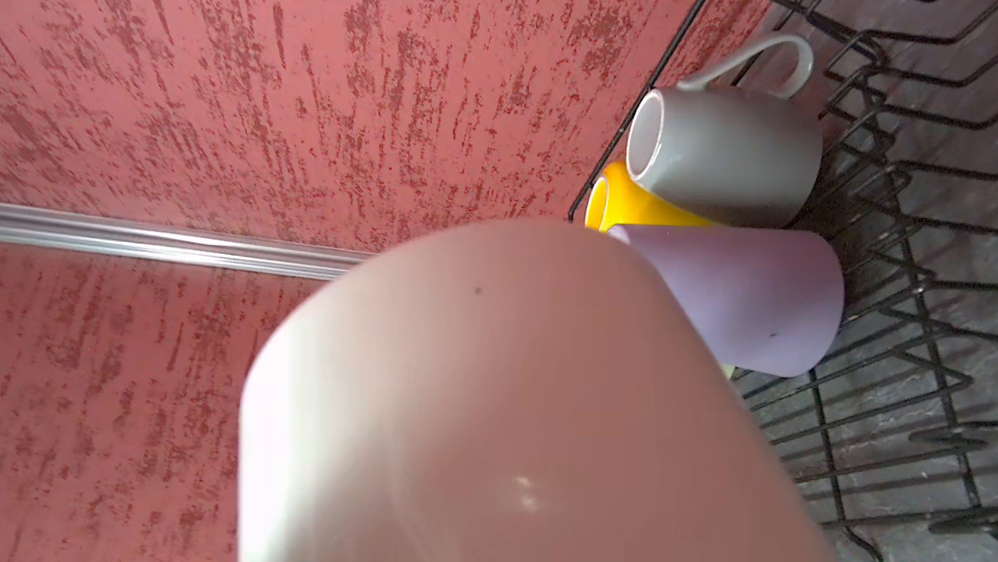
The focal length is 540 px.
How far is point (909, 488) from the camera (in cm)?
28.9
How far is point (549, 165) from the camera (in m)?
0.636
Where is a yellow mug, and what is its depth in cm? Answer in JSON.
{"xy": [623, 204], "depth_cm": 39.2}
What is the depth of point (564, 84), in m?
0.528
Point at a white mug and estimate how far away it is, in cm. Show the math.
Position in the image: (725, 150)
Edge pixels: (629, 130), (818, 130)
Span in the image = 818 - 629 = 189 px
True span ≈ 11.5 cm
Depth = focal length · true span / span in the image = 540 · 11.5 / 189 = 32.9 cm
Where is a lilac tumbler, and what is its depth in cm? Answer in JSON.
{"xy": [757, 284], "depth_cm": 29.5}
